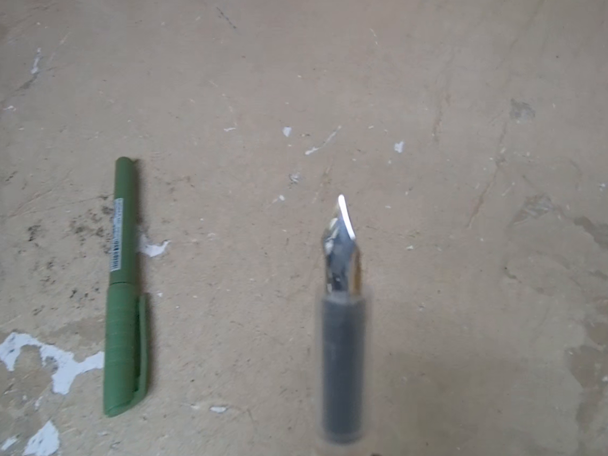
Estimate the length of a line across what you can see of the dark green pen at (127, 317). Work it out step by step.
Actual size ~ 13.4 cm
Endpoints: (124, 410), (133, 161)
Apparent size = sqrt((133 - 124)**2 + (410 - 161)**2) = 249 px
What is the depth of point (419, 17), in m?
0.273
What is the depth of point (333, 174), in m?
0.216
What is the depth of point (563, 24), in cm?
26.7
